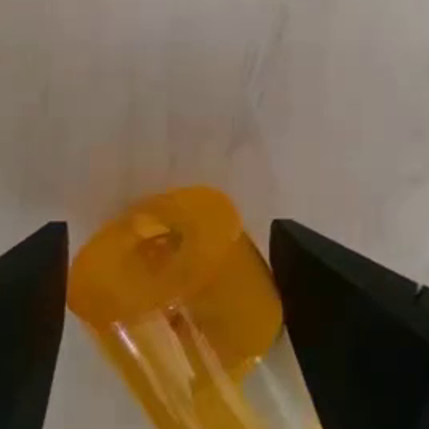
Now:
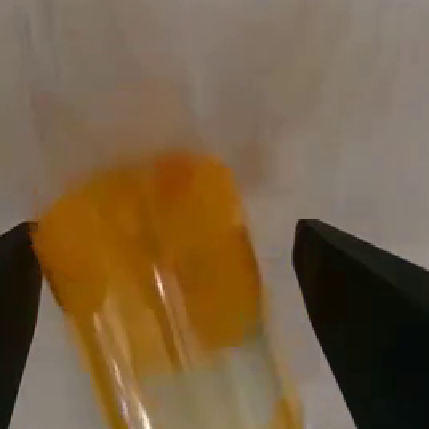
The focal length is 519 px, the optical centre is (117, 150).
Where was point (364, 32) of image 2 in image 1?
out of view
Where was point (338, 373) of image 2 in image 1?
on the gripper
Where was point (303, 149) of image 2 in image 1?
[410, 219]
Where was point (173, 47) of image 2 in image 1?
[347, 108]
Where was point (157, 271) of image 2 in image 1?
hidden
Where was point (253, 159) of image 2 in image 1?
[371, 219]
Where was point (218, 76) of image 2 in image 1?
[371, 140]
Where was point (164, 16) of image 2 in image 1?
[349, 81]
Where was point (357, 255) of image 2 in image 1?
on the gripper
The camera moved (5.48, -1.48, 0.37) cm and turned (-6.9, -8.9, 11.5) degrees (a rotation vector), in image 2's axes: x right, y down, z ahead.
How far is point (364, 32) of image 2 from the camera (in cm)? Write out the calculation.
Match in image 1: out of view, so can't triangulate
Depth ~ 10.6 cm
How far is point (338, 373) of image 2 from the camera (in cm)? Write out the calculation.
Match in image 1: it moves with the camera, so can't triangulate
Depth ~ 8.8 cm
